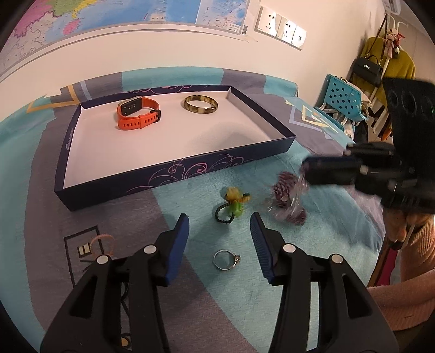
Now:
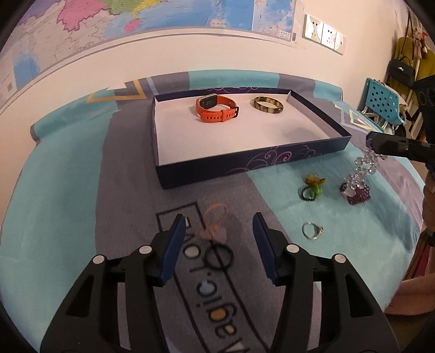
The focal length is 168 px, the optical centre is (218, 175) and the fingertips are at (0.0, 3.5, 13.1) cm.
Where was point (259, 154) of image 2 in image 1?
[162, 170]
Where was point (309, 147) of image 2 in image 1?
[232, 154]
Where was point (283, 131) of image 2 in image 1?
[210, 136]
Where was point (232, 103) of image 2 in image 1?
[157, 106]
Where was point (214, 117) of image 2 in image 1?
[131, 124]
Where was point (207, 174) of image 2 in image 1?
[110, 194]
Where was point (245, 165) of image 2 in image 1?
[147, 182]
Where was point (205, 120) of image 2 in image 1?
[123, 127]
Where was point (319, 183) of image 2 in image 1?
[240, 201]
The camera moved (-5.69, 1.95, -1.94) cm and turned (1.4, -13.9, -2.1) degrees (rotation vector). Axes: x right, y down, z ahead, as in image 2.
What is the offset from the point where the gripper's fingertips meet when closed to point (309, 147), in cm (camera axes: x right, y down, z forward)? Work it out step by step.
In image 1: (232, 154)
Lens distortion: too large to triangulate
Depth ≈ 18.6 cm
Right of the camera ≈ 11.4 cm
Down from the camera ≈ -3.5 cm
Offset = (right, down, depth) − fingertips = (11.4, -3.5, 18.6) − (0.0, 3.5, 13.1) = (11.4, -7.0, 5.5) cm
Between the fingers? no
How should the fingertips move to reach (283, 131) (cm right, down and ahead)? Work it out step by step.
In image 1: (210, 136)
Lens distortion: too large to triangulate
Depth ≈ 24.3 cm
Right of the camera ≈ 10.2 cm
Down from the camera ≈ -6.8 cm
Offset = (right, down, depth) − fingertips = (10.2, -6.8, 24.3) − (0.0, 3.5, 13.1) = (10.2, -10.3, 11.2) cm
Between the fingers? no
